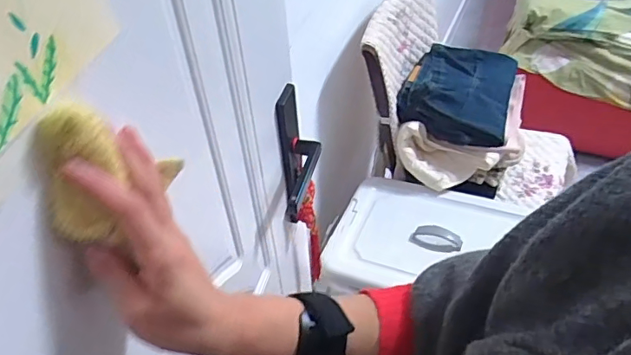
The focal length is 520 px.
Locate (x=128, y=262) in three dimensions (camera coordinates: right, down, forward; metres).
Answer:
(-0.112, 0.051, 0.313)

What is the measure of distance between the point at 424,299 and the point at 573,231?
0.473ft

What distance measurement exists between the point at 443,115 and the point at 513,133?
0.546 ft

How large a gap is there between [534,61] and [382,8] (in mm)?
851

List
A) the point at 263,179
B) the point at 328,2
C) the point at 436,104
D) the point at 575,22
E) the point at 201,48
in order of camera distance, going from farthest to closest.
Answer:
1. the point at 575,22
2. the point at 328,2
3. the point at 436,104
4. the point at 263,179
5. the point at 201,48

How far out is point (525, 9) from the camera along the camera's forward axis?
181.2 cm

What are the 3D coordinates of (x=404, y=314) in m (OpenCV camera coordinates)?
(0.065, 0.100, 0.380)

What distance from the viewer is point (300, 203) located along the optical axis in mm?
770

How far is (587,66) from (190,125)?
1701mm

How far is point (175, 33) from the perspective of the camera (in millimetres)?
385

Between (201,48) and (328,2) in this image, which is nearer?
(201,48)

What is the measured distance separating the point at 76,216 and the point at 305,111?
1591mm

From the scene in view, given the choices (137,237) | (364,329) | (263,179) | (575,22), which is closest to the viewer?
(137,237)

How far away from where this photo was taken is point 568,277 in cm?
26.1

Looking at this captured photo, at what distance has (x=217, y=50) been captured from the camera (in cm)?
46.4

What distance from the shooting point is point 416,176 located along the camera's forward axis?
1.26 m

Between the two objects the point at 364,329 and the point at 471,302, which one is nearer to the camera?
the point at 471,302

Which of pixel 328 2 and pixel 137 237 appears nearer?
pixel 137 237

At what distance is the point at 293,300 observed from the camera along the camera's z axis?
380 millimetres

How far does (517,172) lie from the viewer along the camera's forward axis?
1.41 metres

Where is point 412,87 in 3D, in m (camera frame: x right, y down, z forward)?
(0.227, -0.210, 1.227)

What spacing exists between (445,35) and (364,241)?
1962 mm

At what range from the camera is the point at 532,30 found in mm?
1787
